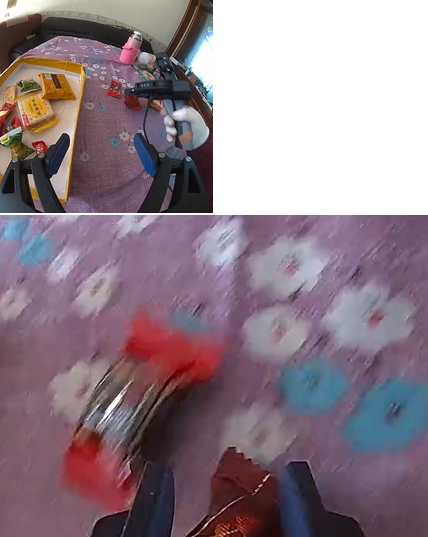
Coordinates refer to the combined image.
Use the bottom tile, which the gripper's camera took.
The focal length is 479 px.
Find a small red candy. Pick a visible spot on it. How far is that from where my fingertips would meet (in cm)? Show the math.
Where the fingertips would meet: at (227, 485), depth ≈ 12.9 cm
Small red candy: at (141, 402), depth ≈ 14.7 cm
Forward = object depth − fingertip depth = 14.7 − 12.9 = 1.8 cm
Right of the fingertips ≈ -2.6 cm
Down from the fingertips ≈ -2.1 cm
Straight-line distance = √(forward² + right² + down²) = √(1.8² + (-2.6)² + (-2.1)²) = 3.8 cm
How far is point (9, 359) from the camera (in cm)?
19.2
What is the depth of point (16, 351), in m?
0.192
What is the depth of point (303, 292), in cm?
15.9
